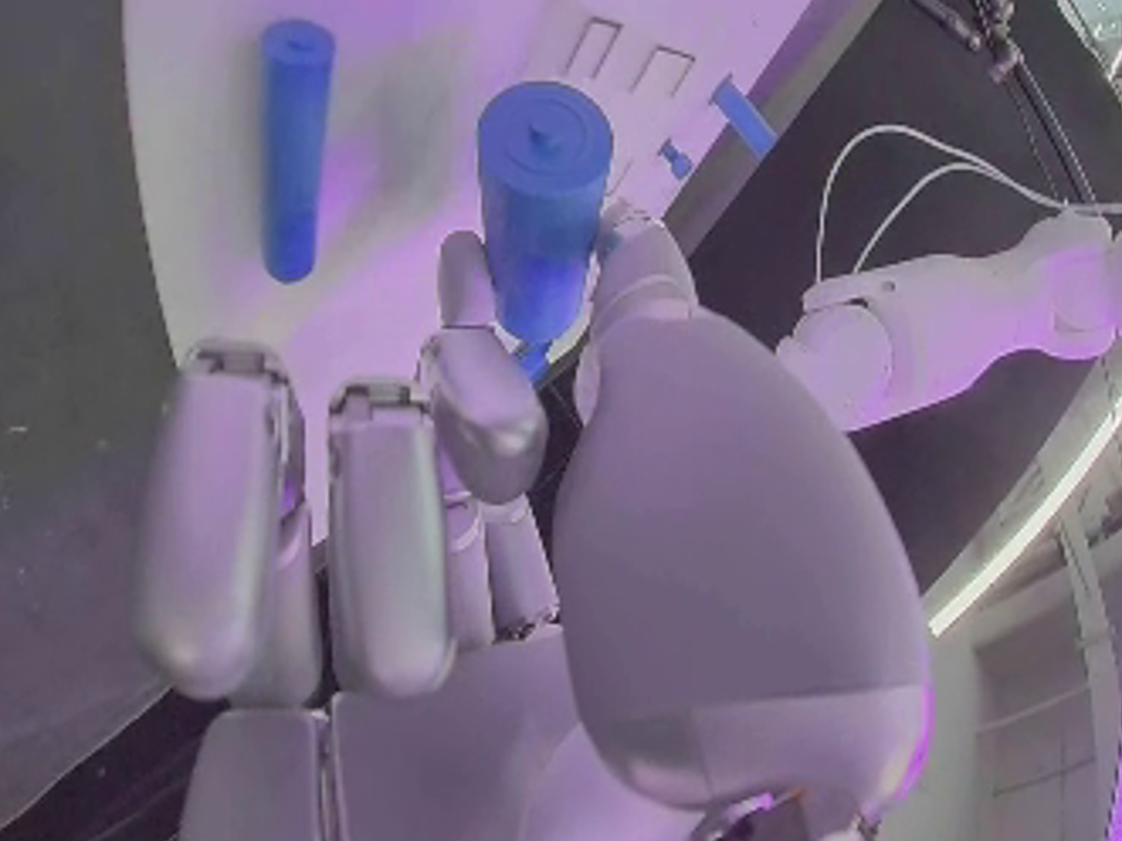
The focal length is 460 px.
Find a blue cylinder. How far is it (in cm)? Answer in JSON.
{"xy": [296, 59], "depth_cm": 6.7}
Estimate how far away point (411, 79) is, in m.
0.106
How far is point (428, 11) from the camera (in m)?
0.095
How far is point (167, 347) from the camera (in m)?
0.099
